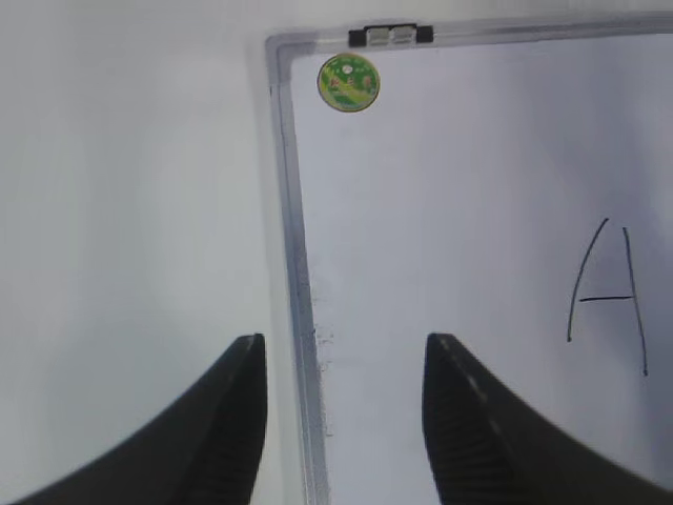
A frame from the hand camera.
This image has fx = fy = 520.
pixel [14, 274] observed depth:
15.8 inches
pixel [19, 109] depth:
17.0 inches
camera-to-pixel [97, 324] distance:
15.7 inches
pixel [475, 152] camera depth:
17.8 inches
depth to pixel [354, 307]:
16.3 inches
